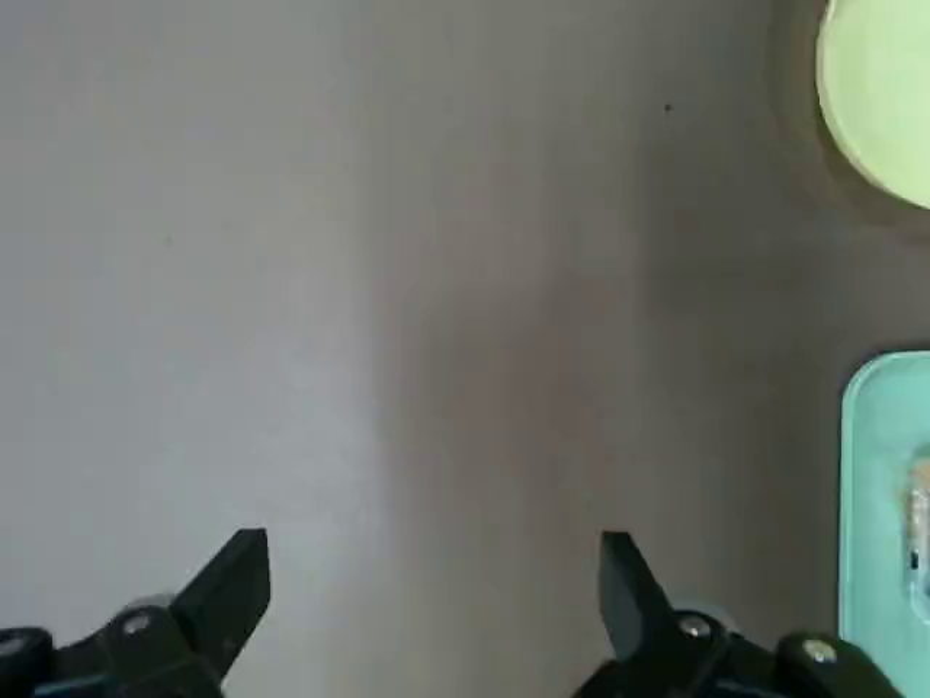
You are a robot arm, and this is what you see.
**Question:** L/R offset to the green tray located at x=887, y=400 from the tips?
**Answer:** 10.6 in to the right.

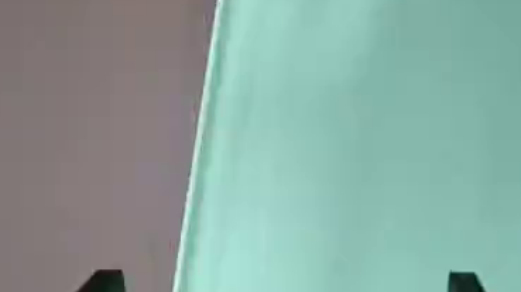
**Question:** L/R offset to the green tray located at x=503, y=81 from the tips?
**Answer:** 3.9 in to the right.

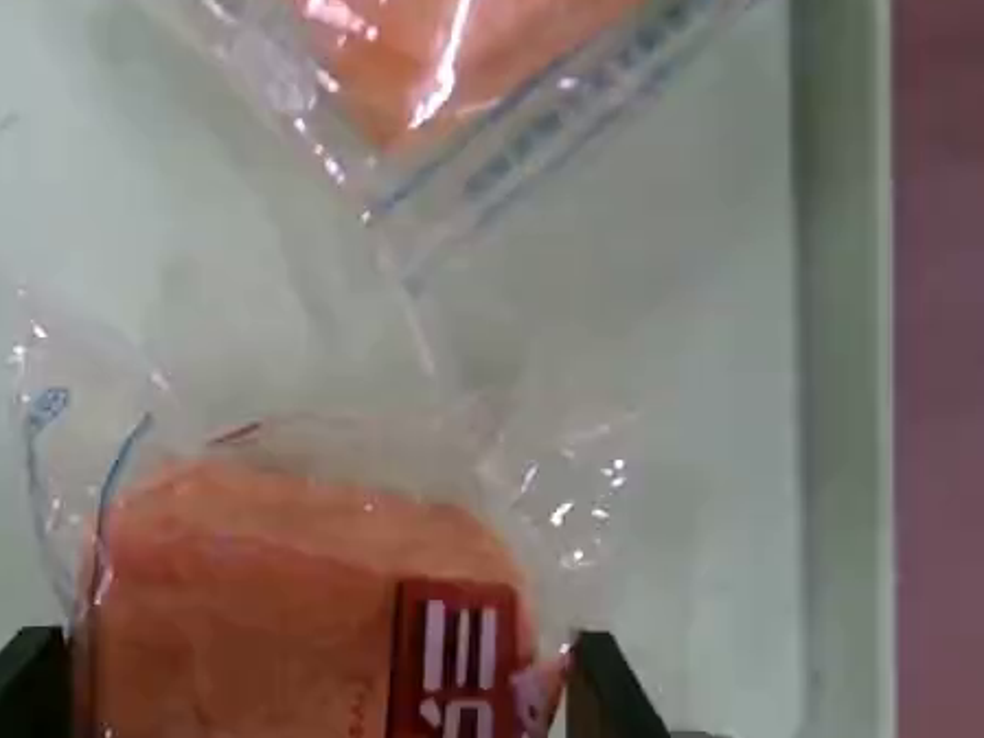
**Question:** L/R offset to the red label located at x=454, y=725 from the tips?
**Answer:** 0.9 in to the right.

